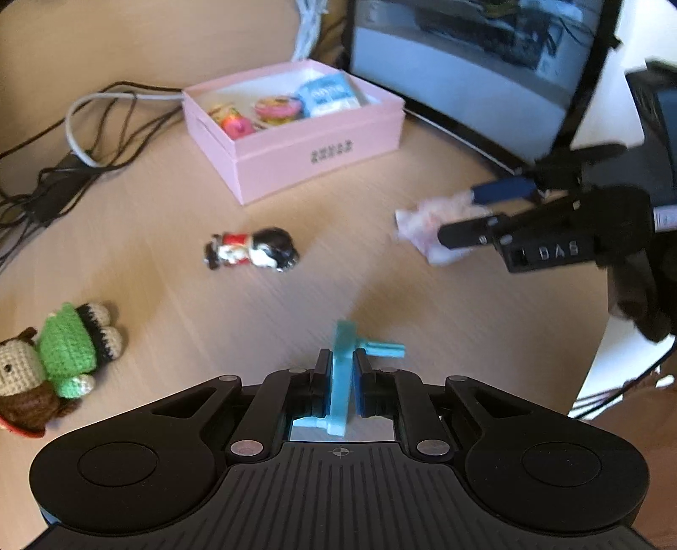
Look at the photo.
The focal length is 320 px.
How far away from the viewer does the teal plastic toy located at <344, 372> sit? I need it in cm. I'd estimate 13.5 cm.
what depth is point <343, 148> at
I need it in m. It's about 0.307 m away.
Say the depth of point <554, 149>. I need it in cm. It's roughly 26.6 cm from the lens.
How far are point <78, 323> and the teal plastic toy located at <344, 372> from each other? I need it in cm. Somewhere around 18.6 cm.
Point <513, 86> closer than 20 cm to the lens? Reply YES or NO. NO
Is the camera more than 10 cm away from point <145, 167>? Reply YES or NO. YES
